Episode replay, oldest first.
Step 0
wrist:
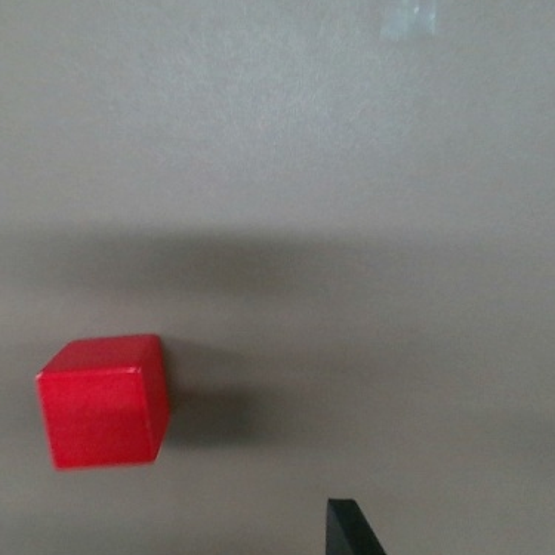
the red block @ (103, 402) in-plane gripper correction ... left by 3.1 cm / up by 0.7 cm
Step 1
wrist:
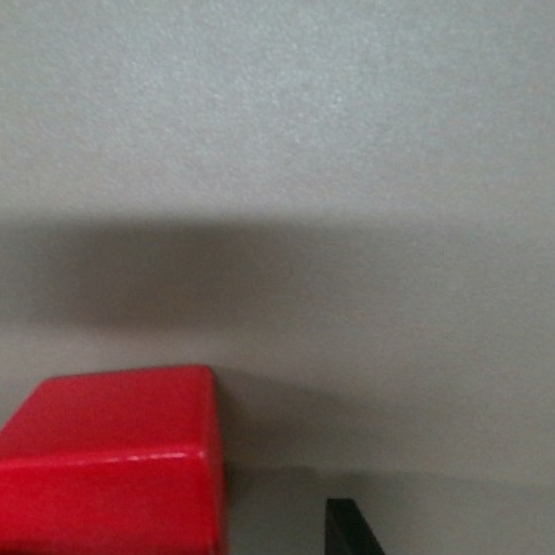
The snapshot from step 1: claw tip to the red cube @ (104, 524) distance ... 5.0 cm
